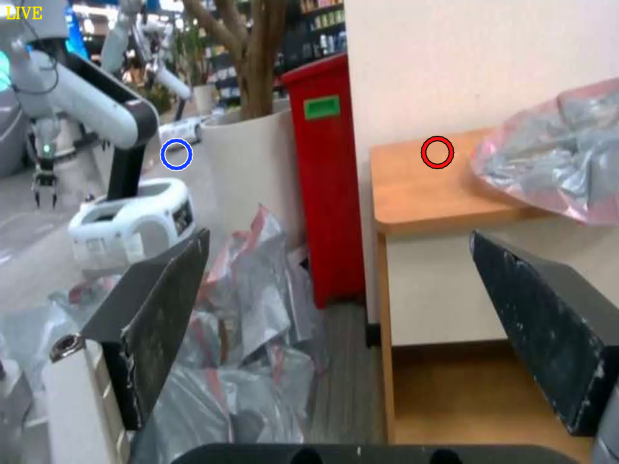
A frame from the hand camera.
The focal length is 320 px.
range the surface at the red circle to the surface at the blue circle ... 401.6 centimetres.
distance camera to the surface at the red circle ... 59.5 centimetres.
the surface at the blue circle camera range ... 405.8 centimetres.
